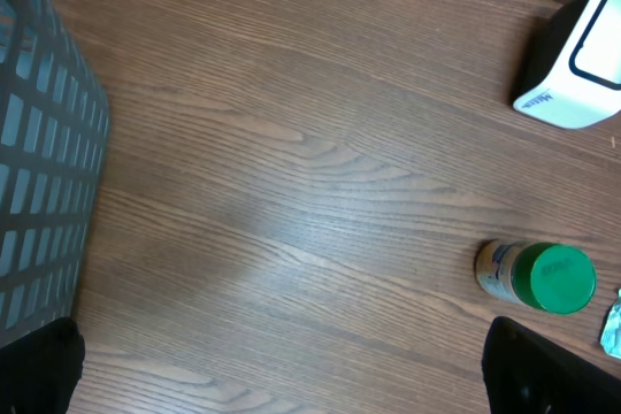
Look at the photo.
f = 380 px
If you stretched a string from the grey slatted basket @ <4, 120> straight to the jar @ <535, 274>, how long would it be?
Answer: 42.2 cm.
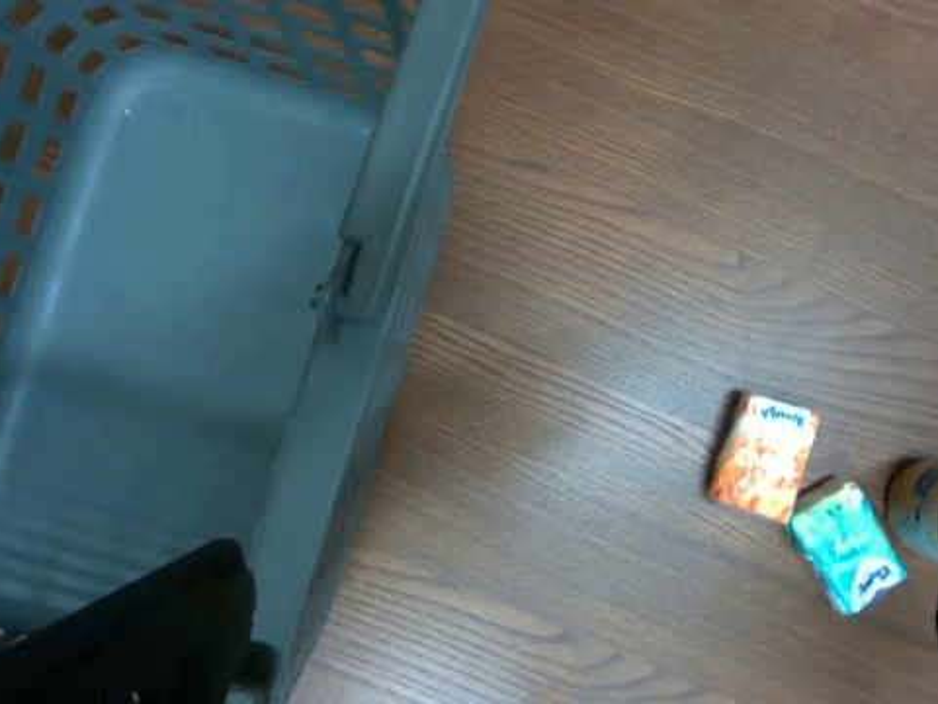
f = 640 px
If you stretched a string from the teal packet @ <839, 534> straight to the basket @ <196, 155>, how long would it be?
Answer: 47.7 cm.
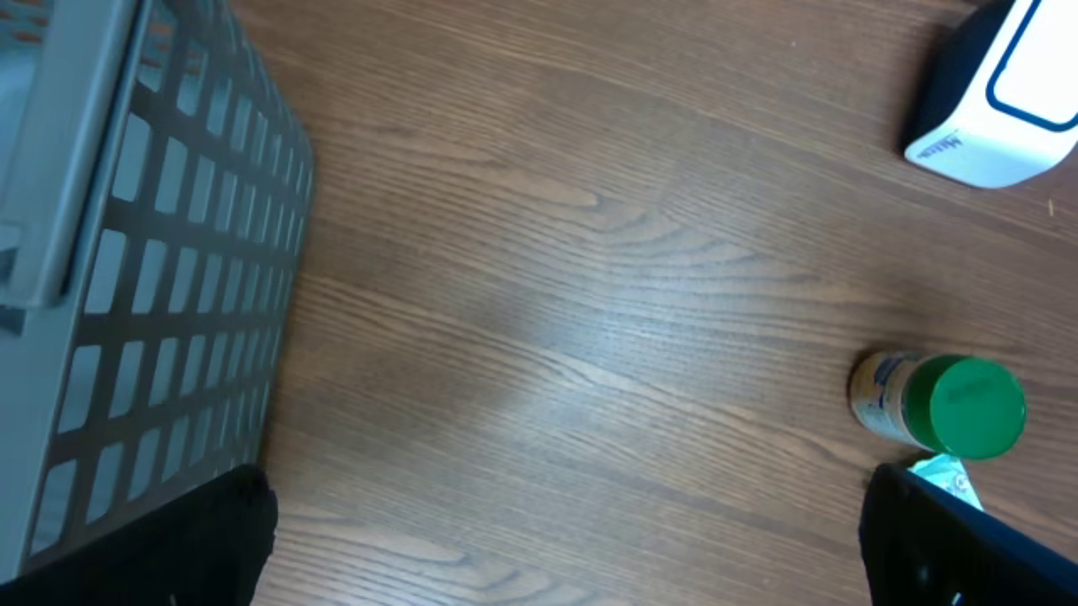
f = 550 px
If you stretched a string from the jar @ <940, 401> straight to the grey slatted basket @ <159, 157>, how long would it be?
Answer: 42.5 cm.
